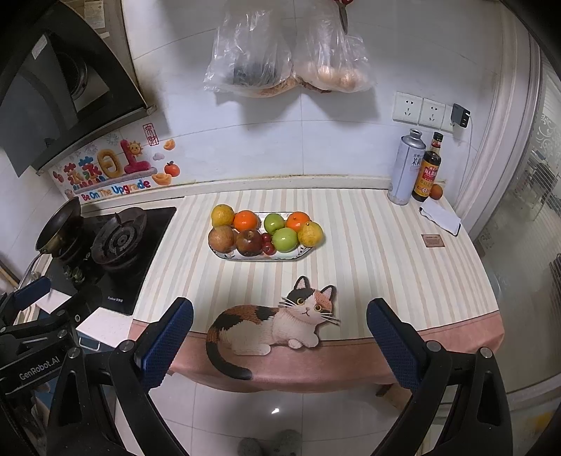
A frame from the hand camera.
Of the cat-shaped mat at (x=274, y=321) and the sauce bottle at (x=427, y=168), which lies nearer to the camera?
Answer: The cat-shaped mat
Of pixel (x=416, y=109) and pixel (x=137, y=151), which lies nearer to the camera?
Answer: Pixel (x=416, y=109)
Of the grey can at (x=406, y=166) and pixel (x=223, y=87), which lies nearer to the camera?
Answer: Pixel (x=223, y=87)
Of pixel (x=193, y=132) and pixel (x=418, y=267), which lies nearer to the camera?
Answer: Pixel (x=418, y=267)
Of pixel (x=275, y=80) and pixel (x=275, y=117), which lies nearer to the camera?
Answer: Pixel (x=275, y=80)
